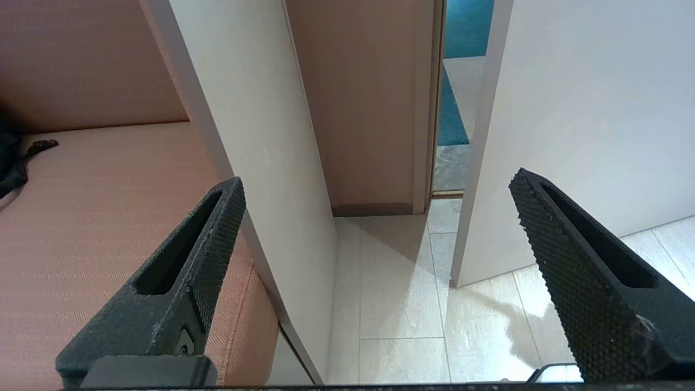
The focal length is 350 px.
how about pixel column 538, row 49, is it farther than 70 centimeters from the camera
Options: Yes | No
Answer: No
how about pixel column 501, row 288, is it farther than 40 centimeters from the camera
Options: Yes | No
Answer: Yes
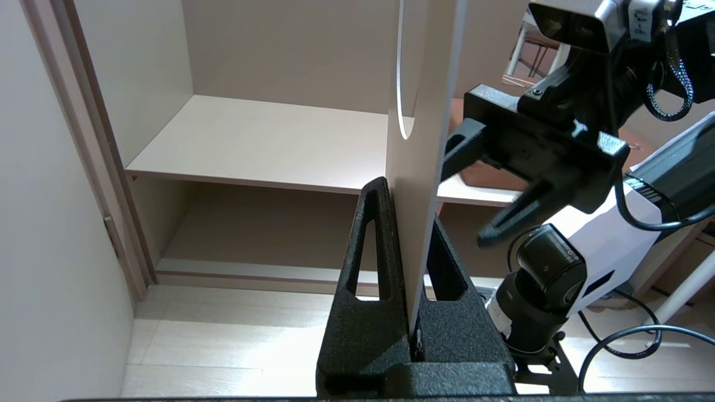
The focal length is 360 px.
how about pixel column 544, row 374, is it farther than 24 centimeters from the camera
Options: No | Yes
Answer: Yes
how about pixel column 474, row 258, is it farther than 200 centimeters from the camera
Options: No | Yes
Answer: No
